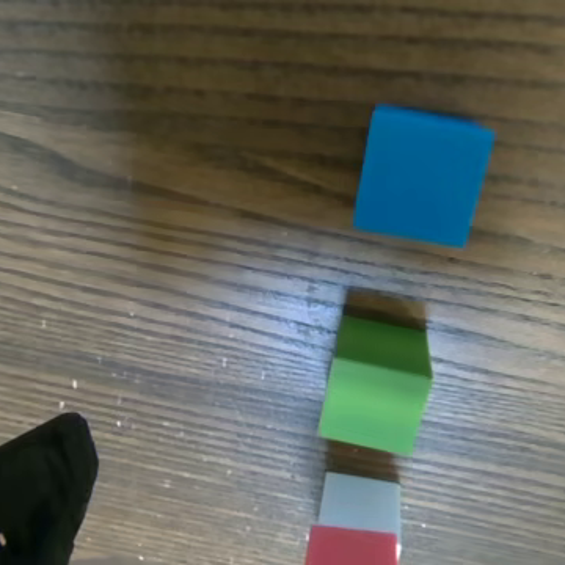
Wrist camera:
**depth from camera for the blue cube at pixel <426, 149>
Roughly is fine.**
about 11 cm

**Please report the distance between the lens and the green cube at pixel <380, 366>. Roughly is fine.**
about 13 cm

